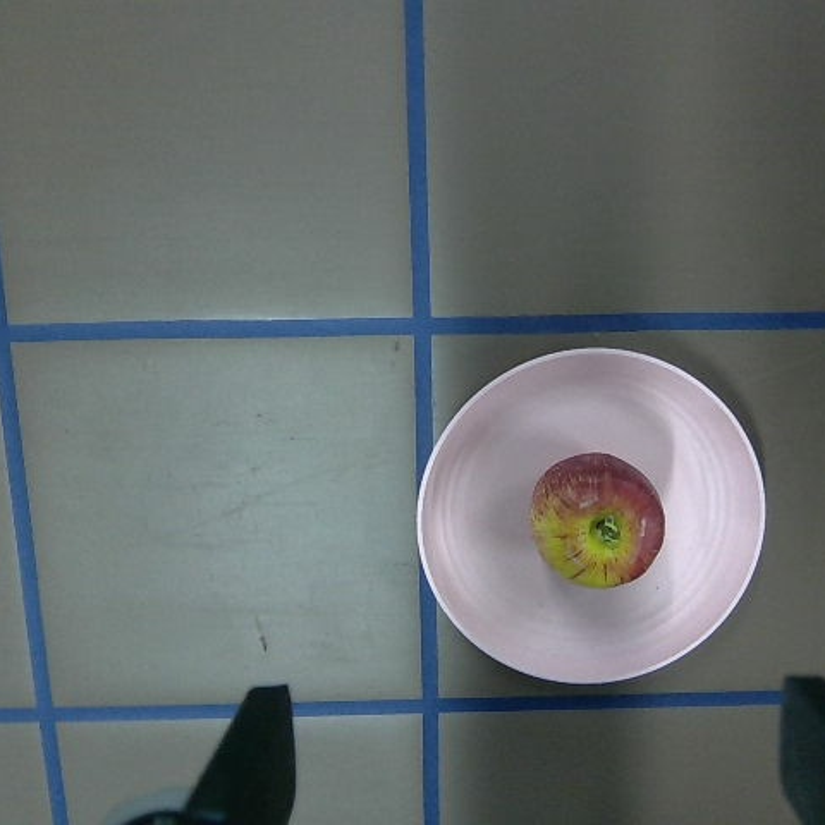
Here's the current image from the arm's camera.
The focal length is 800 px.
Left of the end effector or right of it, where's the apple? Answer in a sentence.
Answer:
Relative to the end effector, the apple falls on the right.
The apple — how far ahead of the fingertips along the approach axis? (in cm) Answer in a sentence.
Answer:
The approach depth from the fingertips to the apple is about 24.6 cm.
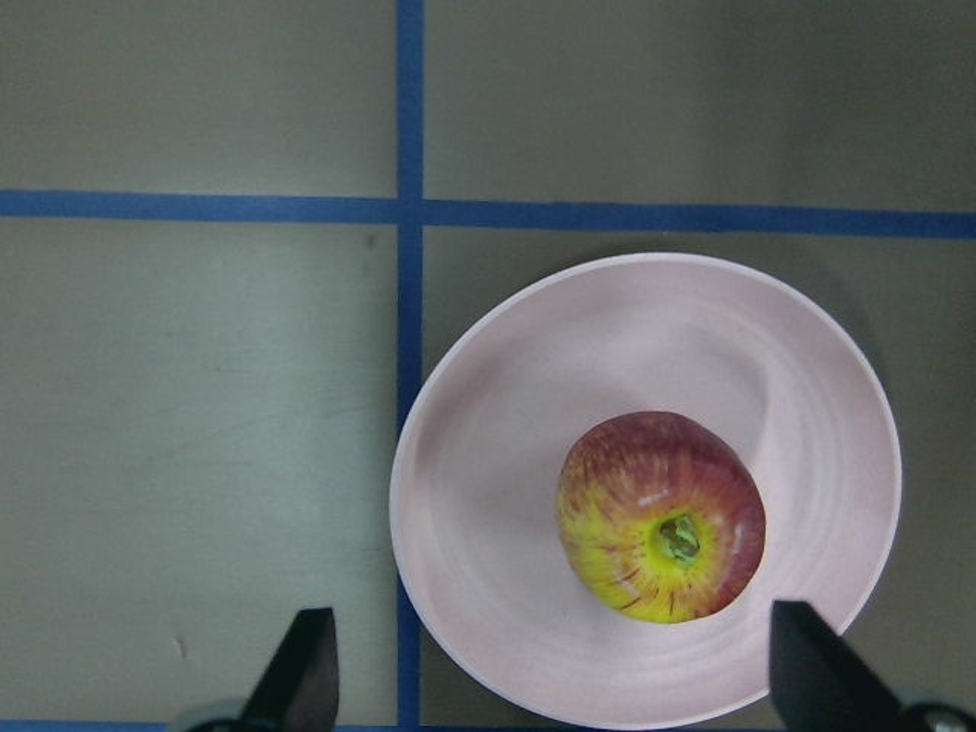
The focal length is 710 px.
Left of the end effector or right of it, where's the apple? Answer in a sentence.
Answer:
Relative to the end effector, the apple falls on the right.
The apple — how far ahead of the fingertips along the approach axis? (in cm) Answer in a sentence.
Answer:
The approach depth from the fingertips to the apple is about 6.6 cm.
